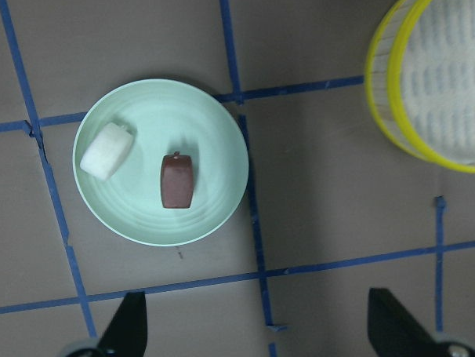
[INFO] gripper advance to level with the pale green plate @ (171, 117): 0.276 meters
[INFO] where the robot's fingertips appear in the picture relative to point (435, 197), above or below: below
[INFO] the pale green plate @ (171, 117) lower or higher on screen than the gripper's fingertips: higher
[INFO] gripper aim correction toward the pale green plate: 0.079 meters to the left and 0.089 meters up
